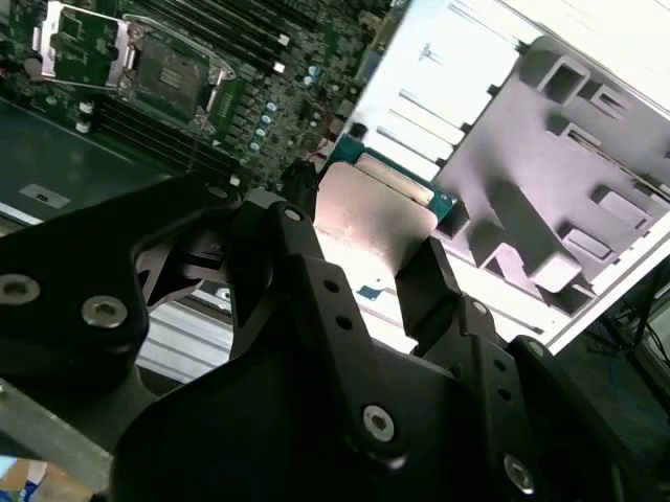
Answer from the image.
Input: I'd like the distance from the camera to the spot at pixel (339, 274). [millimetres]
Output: Around 94 millimetres
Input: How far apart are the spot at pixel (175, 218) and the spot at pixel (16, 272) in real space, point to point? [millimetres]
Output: Around 33 millimetres
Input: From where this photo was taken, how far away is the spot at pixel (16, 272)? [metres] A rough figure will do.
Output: Around 0.06 metres
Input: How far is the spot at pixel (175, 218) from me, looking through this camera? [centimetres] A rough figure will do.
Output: Around 9 centimetres
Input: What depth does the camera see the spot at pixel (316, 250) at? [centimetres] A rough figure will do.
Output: Around 10 centimetres
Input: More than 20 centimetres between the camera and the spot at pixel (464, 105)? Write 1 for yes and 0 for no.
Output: 1
